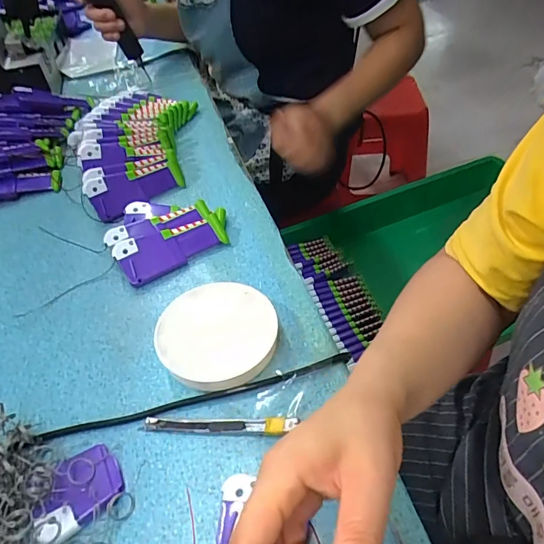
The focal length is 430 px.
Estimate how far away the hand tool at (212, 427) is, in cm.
34.7
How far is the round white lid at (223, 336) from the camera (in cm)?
39.9
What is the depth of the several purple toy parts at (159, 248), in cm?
50.4
